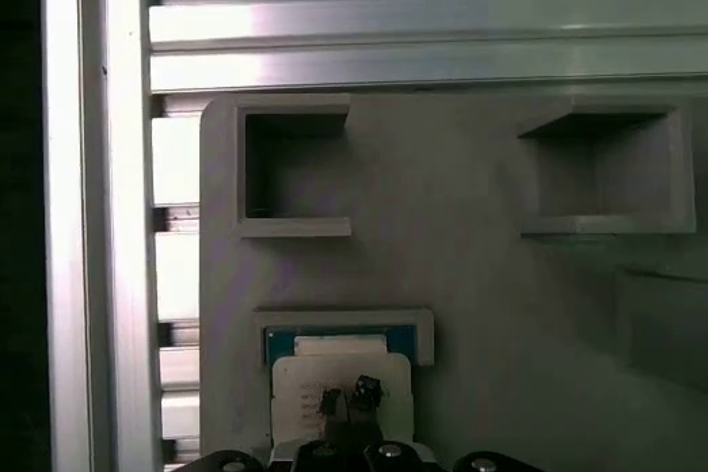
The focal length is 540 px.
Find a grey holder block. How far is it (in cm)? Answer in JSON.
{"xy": [615, 174], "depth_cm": 17.2}
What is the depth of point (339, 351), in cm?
16.6
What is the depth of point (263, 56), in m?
0.19
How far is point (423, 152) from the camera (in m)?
0.18
